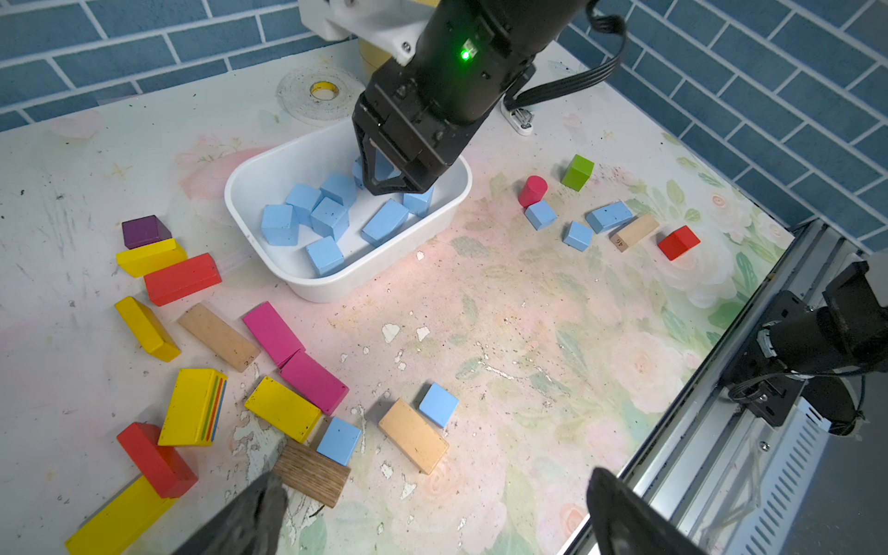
Prompt: If I slice the image with a vertical cut through the gripper, which piece, left or right, would not contain the red peg seen at x=533, y=190?
Response: left

Prompt: If a waterline drawn on the image rose steadily from its bottom edge, which of the tan block seen at x=412, y=435 or the red peg seen at x=533, y=190 would it reach last?
Response: the red peg

